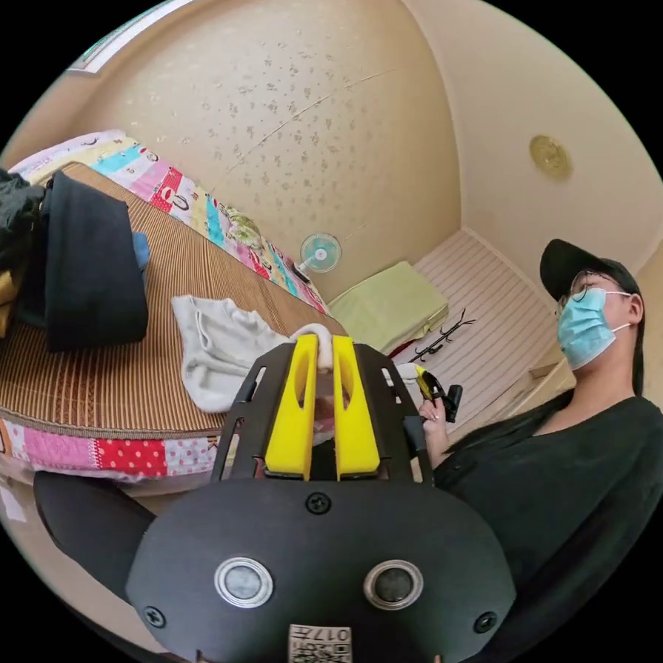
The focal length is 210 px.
[request] which one is more distant the point at [220, 415] or the point at [354, 303]
[reply] point at [354, 303]
[request] Give the depth of the point at [203, 197] relative to the camera. In cm, please.
[reply] 94.6
[request] Which one is closer up, the point at [192, 206] or the point at [365, 187]?
[reply] point at [192, 206]
[request] Give an estimate of the distance between the point at [220, 415] and the point at [321, 178]. In cm, please.
[reply] 168.2
[request] how far is the point at [354, 303] from the point at [365, 187] in real life
In cm, please.
[reply] 132.3
[request] Out of the point at [321, 178] and the point at [256, 504], which is closer in?
[reply] point at [256, 504]
